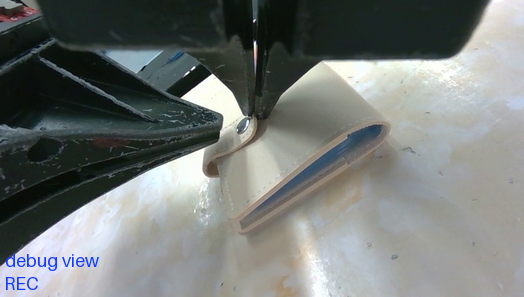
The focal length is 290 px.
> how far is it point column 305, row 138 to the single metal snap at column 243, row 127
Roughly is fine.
0.04 m.
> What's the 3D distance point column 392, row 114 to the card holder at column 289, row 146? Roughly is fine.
0.05 m.
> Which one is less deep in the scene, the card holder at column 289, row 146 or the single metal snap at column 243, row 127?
The card holder.
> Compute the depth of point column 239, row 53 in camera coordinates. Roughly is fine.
0.07 m.
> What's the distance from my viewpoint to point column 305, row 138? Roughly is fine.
0.12 m.
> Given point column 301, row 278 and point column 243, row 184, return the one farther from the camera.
Point column 243, row 184.
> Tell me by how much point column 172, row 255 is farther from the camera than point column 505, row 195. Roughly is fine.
0.07 m.
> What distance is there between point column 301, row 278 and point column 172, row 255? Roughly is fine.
0.08 m.
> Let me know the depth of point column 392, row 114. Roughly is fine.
0.12 m.
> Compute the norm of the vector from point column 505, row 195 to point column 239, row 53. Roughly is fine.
0.09 m.
